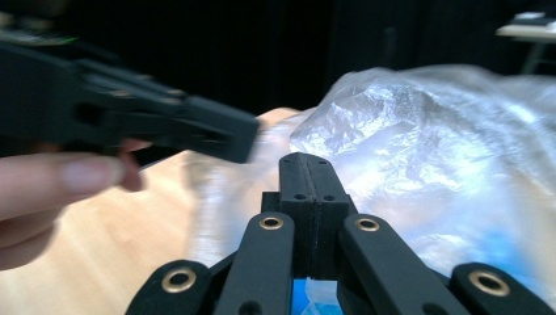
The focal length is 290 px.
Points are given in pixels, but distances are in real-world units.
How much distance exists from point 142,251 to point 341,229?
0.335m

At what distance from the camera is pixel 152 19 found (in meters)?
1.175

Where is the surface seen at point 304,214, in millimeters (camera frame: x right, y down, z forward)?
(7, 16, 78)

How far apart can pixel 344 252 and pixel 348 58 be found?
150.4cm

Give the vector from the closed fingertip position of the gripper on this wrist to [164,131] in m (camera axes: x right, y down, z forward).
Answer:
(-0.057, -0.017, 0.010)

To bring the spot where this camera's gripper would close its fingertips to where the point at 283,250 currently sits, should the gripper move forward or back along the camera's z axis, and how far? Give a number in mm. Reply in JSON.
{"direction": "back", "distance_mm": 52}

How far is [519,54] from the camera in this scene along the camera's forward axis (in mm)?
1483

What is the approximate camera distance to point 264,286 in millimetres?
50

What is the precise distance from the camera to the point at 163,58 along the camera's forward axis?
1278 millimetres

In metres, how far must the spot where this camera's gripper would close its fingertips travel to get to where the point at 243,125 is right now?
0.044

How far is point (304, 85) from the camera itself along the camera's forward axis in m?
1.564

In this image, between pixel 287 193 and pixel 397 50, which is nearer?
pixel 287 193

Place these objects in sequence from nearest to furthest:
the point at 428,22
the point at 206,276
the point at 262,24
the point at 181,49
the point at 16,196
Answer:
the point at 206,276 < the point at 16,196 < the point at 181,49 < the point at 262,24 < the point at 428,22

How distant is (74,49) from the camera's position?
0.134 m

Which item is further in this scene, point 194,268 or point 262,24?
point 262,24

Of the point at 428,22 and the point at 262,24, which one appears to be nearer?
the point at 262,24

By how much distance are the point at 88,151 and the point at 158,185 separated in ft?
1.150

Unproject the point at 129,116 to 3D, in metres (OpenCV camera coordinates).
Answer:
(-0.057, -0.016, 0.108)

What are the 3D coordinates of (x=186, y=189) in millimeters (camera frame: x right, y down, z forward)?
(-140, 50, 439)

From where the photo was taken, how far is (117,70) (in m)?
0.140

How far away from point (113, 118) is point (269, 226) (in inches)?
3.01

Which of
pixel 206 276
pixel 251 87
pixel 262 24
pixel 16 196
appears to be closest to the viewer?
pixel 206 276

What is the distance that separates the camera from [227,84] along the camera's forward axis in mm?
1580

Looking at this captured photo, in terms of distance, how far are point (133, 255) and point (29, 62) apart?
0.974ft

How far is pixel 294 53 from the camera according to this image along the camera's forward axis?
150.6 centimetres

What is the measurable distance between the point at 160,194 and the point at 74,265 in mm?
138

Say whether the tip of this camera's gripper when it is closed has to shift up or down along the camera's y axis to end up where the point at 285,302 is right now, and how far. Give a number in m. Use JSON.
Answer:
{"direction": "down", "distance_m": 0.017}
